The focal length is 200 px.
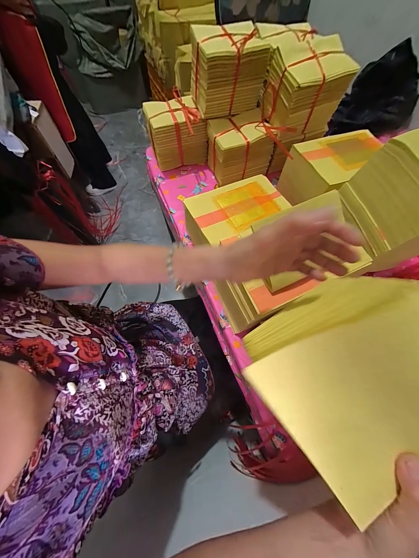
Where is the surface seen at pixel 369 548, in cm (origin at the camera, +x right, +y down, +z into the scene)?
(13.9, 23.6, 17.7)

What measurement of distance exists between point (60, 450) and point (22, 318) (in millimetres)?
127

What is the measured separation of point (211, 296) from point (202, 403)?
0.938 ft

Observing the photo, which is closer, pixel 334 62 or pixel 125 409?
pixel 125 409

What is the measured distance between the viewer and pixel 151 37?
4.837ft

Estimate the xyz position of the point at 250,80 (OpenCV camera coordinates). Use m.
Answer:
(0.105, -0.512, 0.520)

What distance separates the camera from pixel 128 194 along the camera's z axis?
154.0cm

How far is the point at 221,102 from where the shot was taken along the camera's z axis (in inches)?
21.28

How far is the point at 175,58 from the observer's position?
133.0 cm

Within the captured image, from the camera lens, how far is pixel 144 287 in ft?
4.400

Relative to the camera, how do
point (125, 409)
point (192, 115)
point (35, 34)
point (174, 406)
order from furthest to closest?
point (35, 34)
point (192, 115)
point (174, 406)
point (125, 409)

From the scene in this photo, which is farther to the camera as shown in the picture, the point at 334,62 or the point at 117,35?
the point at 117,35

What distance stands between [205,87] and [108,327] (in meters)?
0.610

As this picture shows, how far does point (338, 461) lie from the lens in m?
0.161

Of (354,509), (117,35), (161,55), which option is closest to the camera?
(354,509)

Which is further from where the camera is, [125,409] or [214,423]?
[214,423]

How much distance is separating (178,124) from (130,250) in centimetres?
47.0

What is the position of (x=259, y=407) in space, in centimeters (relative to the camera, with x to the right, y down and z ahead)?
(10.0, 25.9, 40.8)

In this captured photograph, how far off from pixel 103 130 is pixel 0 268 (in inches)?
80.45

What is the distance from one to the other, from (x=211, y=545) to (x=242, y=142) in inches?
29.63

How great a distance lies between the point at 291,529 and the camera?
0.711ft

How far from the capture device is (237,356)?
0.458 meters

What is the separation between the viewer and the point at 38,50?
0.922m
